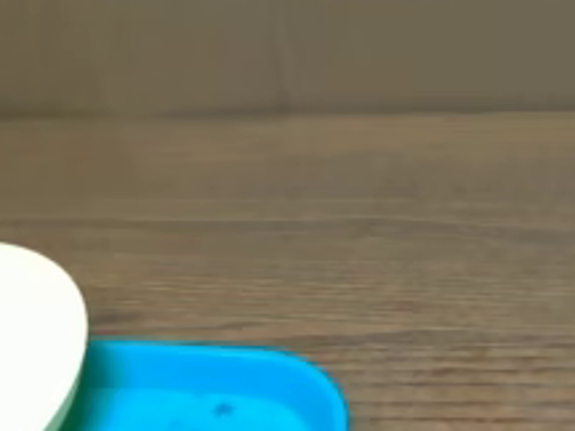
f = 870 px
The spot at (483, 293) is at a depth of four hundred twenty-four millimetres.
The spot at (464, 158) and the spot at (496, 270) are one hundred thirty-one millimetres apart.
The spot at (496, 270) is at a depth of four hundred thirty-eight millimetres.
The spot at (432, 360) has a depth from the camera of three hundred eighty-six millimetres.
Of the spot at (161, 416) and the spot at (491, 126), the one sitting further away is the spot at (491, 126).
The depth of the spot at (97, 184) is five hundred eighty-three millimetres.
